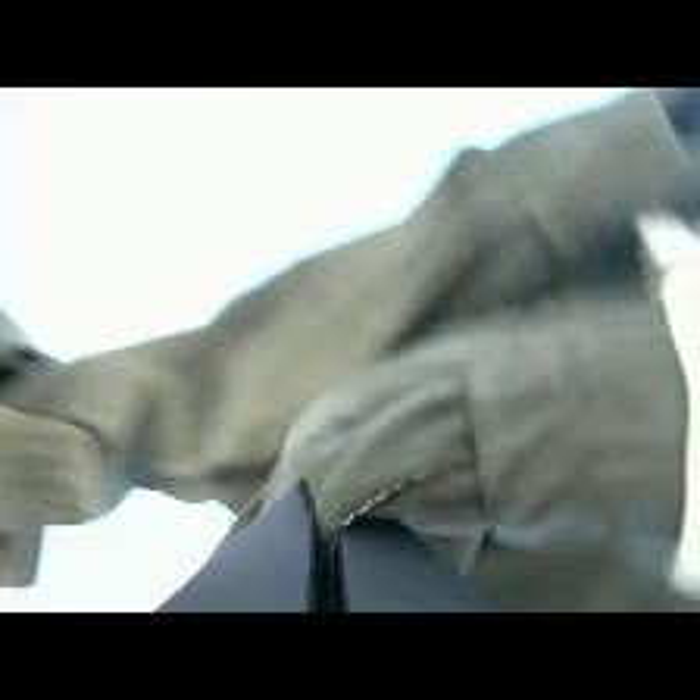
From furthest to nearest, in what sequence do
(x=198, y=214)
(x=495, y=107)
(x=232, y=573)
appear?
(x=198, y=214) > (x=495, y=107) > (x=232, y=573)

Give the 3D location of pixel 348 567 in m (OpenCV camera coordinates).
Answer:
(0.007, 0.030, 0.121)

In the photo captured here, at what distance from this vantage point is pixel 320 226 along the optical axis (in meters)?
0.451

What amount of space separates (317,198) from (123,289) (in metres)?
0.191

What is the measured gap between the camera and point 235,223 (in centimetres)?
49.8

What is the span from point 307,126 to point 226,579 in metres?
0.409

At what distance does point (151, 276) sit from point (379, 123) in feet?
0.697

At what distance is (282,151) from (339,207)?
0.069 m

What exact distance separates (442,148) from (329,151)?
8.2cm

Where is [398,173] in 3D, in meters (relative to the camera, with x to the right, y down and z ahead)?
(0.054, -0.125, 0.418)

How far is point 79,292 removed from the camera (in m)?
0.600

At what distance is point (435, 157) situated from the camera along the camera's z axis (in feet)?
1.322

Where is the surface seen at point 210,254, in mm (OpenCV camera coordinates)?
(-67, -94, 509)

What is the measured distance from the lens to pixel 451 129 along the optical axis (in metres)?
0.397

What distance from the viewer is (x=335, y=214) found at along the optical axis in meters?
0.444

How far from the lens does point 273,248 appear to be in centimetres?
47.3

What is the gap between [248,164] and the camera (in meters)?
0.498

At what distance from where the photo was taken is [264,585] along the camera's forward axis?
0.109m

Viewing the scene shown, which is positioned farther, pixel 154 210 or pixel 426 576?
pixel 154 210

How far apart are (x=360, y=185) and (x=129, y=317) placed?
22.0 centimetres

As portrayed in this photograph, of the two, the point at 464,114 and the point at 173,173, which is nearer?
the point at 464,114

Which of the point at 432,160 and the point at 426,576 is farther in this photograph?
the point at 432,160

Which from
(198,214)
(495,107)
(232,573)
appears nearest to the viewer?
(232,573)
